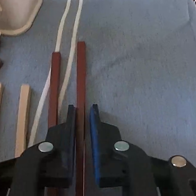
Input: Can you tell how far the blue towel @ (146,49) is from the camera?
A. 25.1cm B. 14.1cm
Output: B.
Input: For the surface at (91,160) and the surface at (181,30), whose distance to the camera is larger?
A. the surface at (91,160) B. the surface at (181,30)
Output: B.
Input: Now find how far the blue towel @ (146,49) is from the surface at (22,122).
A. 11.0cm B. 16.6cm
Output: A.
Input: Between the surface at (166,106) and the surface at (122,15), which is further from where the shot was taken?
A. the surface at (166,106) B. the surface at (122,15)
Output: B.
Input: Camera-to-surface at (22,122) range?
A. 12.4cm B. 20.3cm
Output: A.
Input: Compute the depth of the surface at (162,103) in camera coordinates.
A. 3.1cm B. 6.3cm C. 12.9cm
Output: C.
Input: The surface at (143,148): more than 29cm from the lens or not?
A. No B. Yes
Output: A.
